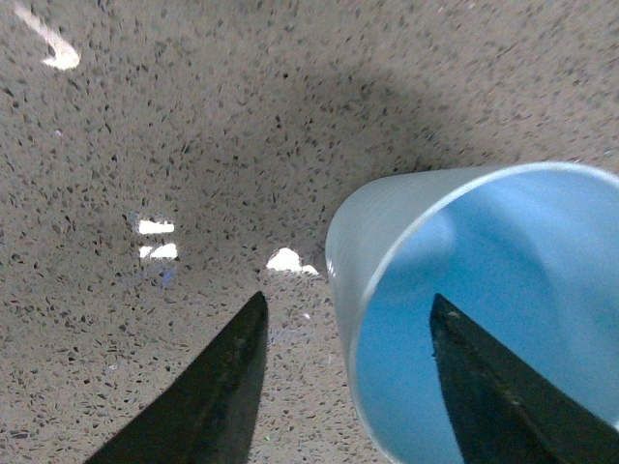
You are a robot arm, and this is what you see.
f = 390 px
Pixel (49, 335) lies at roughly 14.4 centimeters from the camera.
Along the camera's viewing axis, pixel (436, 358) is 9.5 centimeters out.
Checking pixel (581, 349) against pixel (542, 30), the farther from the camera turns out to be pixel (542, 30).
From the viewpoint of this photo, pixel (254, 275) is 15.4 centimeters away.
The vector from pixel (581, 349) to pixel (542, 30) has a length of 12.7 centimeters.
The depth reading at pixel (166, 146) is 13.7 centimeters.
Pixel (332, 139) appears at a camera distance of 14.8 centimeters.
